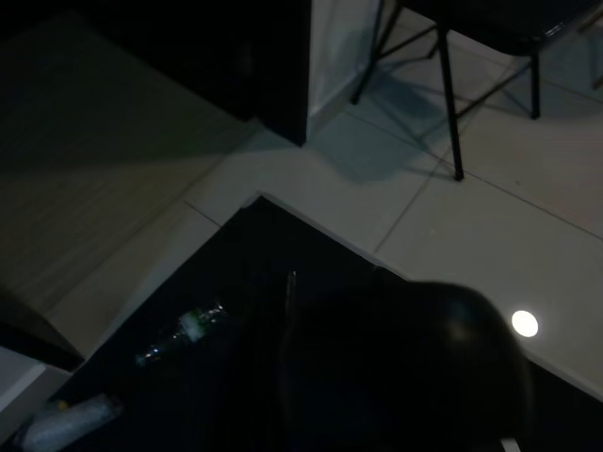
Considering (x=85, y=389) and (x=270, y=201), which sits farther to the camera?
(x=270, y=201)

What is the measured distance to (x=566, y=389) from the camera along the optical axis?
0.754 meters

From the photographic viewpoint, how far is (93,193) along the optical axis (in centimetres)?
102.9

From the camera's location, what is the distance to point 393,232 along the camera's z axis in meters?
0.959

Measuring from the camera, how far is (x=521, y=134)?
1.146 m

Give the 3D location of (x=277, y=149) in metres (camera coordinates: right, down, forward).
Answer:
(-0.071, -0.225, 1.114)

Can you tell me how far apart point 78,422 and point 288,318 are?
796 mm

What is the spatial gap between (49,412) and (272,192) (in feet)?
2.168

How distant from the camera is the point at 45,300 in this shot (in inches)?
33.99

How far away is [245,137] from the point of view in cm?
114.4

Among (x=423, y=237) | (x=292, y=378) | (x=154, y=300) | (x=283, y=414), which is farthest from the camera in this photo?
(x=423, y=237)

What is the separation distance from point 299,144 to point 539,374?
0.804 m

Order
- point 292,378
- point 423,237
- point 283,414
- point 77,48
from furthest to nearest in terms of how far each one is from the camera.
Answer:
point 77,48 > point 423,237 > point 292,378 > point 283,414

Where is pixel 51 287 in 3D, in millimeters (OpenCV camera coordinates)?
(-572, 138, 881)

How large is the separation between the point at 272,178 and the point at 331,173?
16.1 cm

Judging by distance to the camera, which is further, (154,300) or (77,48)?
(77,48)

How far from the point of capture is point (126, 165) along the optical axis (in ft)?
3.556

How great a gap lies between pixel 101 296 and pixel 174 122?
1.868 ft

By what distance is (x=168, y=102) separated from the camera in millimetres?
1229

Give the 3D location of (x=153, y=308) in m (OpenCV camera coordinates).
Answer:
(-0.326, 0.178, 0.847)

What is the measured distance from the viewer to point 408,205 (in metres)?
1.003

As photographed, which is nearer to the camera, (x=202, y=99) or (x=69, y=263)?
(x=69, y=263)

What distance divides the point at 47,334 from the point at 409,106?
1119mm
